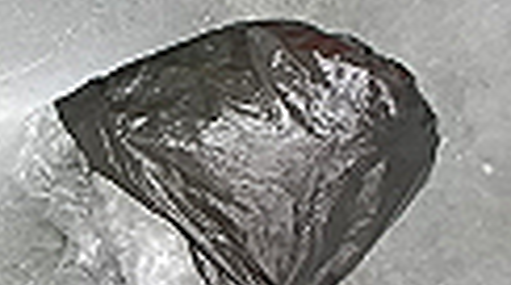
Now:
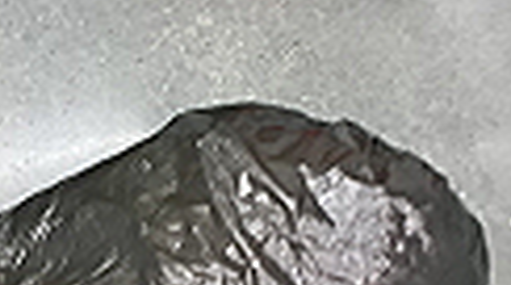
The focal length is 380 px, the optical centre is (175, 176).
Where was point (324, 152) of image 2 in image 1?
[331, 46]
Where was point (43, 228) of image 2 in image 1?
[140, 79]
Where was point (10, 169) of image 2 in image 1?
[86, 66]
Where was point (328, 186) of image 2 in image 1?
[331, 64]
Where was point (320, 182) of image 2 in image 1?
[326, 62]
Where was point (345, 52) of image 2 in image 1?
[361, 5]
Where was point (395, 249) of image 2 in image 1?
[372, 107]
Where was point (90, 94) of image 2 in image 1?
[147, 15]
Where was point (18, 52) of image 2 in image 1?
out of view
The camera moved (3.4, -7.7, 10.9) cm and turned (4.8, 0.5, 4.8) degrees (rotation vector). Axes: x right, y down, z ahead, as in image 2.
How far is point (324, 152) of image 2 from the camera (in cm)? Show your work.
Same point in image 1: (331, 46)
Lens distortion: small
With the camera's turn undone = (331, 46) rotated by (-4.8, -0.5, -4.8) degrees = (313, 69)
Parallax in y = 69 - 152 = -83 px
Pixels from centre = 69 - 176 = -107 px
Depth = (focal length * move down - pixels from centre * move ahead) / parallax = (380 * (-7.7) - (-107) * 10.9) / (-83) = (-2926 - (-1166.3)) / (-83) = -1759.7 / (-83) = 21.2 cm
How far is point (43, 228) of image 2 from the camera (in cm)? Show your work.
Same point in image 1: (140, 79)
Lens distortion: small
With the camera's turn undone = (140, 79) rotated by (-4.8, -0.5, -4.8) degrees = (131, 115)
Parallax in y = 115 - 228 = -113 px
Pixels from centre = 115 - 176 = -61 px
Depth = (focal length * move down - pixels from centre * move ahead) / parallax = (380 * (-7.7) - (-61) * 10.9) / (-113) = (-2926 - (-664.9)) / (-113) = -2261.1 / (-113) = 20.0 cm
